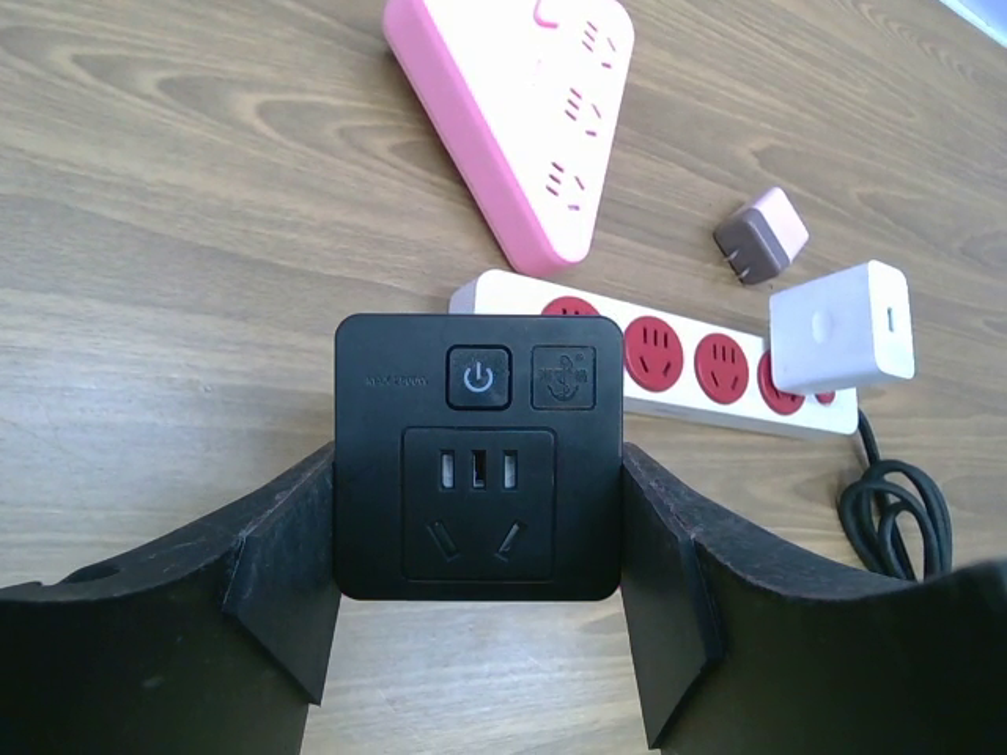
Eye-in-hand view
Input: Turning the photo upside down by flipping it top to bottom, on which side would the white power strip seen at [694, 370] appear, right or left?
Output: right
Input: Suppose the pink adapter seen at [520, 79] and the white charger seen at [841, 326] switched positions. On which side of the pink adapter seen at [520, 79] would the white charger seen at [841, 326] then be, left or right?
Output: left
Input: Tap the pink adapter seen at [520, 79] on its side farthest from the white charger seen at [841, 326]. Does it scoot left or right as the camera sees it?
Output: right
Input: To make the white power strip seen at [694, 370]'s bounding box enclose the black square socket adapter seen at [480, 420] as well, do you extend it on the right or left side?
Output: left
